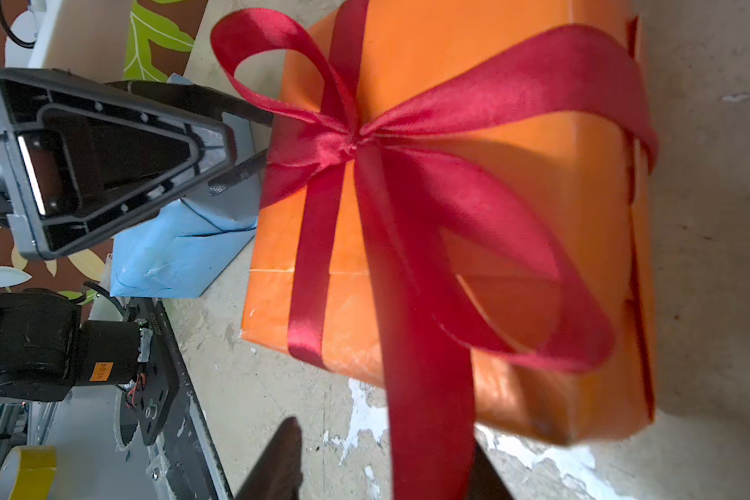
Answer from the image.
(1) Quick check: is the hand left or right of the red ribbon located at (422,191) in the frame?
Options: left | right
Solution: left
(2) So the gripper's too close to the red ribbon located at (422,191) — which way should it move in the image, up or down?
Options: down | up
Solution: down
